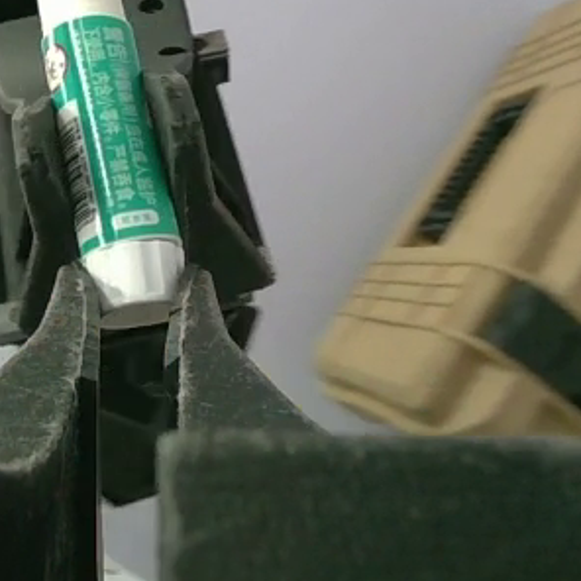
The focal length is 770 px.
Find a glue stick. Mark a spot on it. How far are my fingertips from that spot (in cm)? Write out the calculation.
Where the fingertips would meet: at (152, 291), depth ≈ 14.9 cm
Glue stick: at (122, 205), depth ≈ 14.0 cm
Forward = object depth - fingertip depth = 14.0 - 14.9 = -0.9 cm
Right of the fingertips ≈ -0.5 cm
Down from the fingertips ≈ -1.7 cm
Total distance = sqrt(forward^2 + right^2 + down^2) = sqrt((-0.9)^2 + (-0.5)^2 + (-1.7)^2) = 2.0 cm
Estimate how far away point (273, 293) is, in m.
0.788
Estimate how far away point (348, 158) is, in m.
0.786
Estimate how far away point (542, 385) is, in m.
0.483
